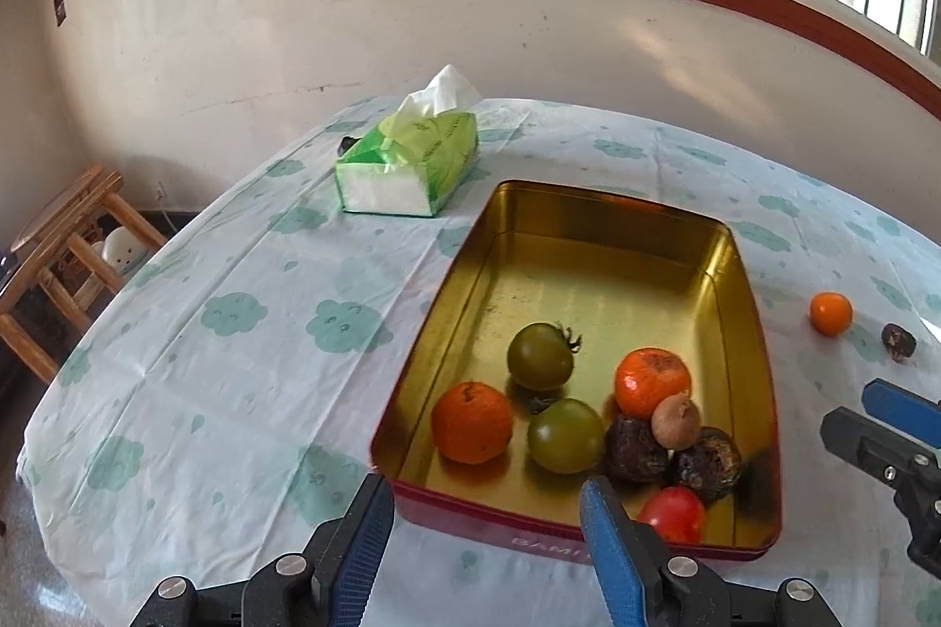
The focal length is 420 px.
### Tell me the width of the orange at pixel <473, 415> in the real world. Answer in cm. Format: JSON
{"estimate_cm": 3.8}

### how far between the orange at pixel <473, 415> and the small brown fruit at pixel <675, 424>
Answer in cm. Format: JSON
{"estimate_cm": 9.2}

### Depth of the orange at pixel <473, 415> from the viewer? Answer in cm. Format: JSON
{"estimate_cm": 19.0}

